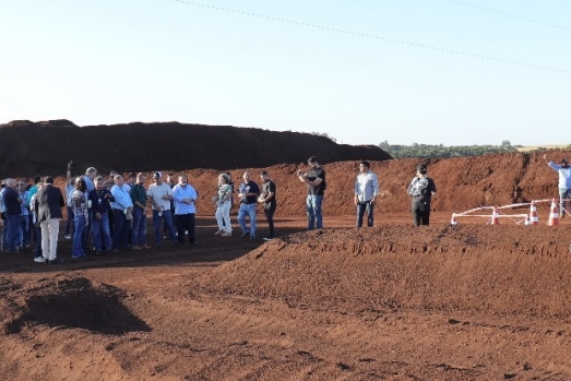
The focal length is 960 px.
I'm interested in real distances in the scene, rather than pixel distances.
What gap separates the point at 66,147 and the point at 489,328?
1885 inches

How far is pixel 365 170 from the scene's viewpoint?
2044 centimetres

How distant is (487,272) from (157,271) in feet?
23.4

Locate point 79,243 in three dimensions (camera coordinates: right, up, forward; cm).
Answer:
(-440, -115, 2074)

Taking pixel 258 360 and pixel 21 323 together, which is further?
pixel 21 323

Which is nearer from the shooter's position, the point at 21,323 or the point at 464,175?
the point at 21,323

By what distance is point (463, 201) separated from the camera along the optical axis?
3432 cm

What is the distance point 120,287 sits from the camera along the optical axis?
15.1 metres

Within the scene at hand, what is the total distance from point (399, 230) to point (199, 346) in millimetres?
7139

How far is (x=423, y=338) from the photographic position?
9.90m

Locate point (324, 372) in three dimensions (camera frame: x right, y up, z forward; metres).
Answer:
(0.30, -1.40, 7.33)

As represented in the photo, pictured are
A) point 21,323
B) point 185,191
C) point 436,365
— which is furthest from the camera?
point 185,191

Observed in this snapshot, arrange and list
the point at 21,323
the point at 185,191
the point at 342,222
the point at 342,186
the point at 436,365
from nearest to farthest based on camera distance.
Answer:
the point at 436,365 → the point at 21,323 → the point at 185,191 → the point at 342,222 → the point at 342,186

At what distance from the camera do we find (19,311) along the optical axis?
34.4 ft

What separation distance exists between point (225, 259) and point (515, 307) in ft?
28.1

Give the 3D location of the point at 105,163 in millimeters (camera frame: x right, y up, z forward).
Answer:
(-10096, 1512, 54631)

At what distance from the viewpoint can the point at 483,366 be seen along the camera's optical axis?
8.48 m

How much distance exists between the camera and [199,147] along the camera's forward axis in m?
57.1

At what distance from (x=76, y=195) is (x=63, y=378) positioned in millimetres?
12064

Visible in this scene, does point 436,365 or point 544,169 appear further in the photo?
point 544,169

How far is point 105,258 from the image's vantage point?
68.0 ft

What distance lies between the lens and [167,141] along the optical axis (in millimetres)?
57554

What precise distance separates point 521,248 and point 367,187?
7330 mm
